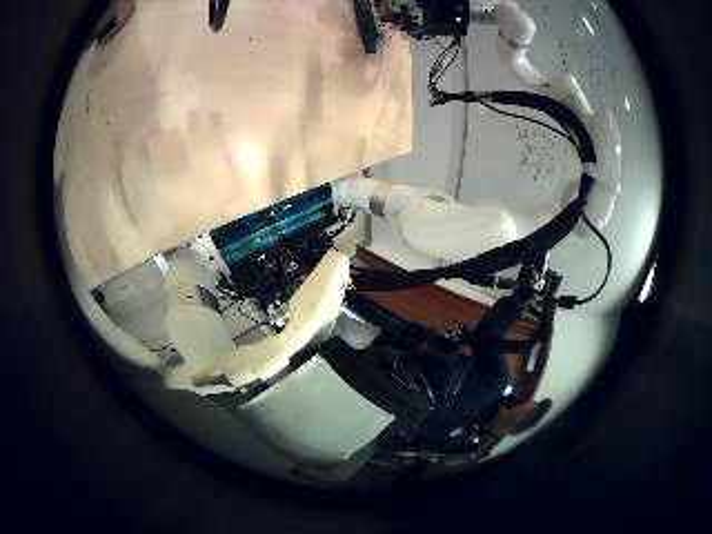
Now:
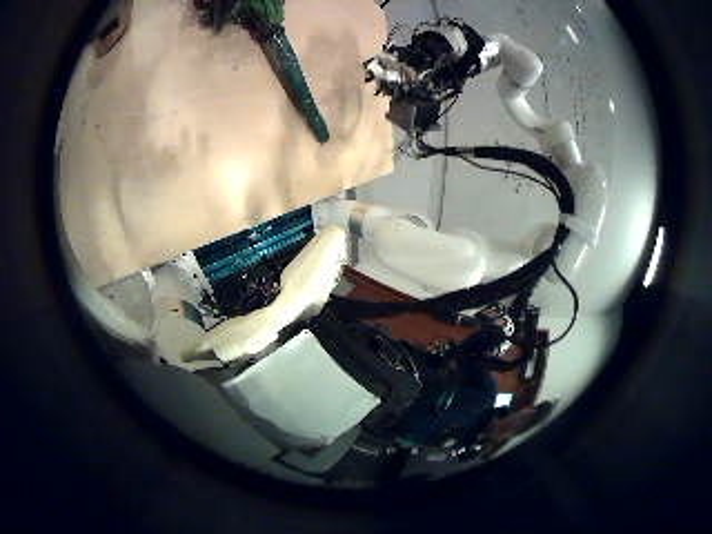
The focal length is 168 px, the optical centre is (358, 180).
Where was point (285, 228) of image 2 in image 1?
[305, 206]
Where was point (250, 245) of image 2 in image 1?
[268, 225]
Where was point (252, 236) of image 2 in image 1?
[270, 216]
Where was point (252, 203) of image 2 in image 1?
[270, 181]
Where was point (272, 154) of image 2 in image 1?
[290, 129]
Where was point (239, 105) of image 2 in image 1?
[253, 78]
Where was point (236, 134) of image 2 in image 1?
[252, 109]
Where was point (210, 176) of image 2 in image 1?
[225, 155]
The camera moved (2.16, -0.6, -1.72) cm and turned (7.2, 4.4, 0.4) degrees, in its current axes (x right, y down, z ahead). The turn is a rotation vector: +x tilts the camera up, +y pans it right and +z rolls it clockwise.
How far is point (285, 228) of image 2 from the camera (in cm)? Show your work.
In image 1: (305, 206)
Lens distortion: small
Without the rotation = (305, 206) rotated by (-7.2, -4.4, -0.4) degrees = (289, 230)
Disparity in x = 289 - 285 = 4 px, too small to triangulate
Depth by eye ≈ 43.1 cm
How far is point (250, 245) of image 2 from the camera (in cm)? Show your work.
In image 1: (268, 225)
Lens distortion: too large to triangulate
Depth by eye ≈ 35.2 cm
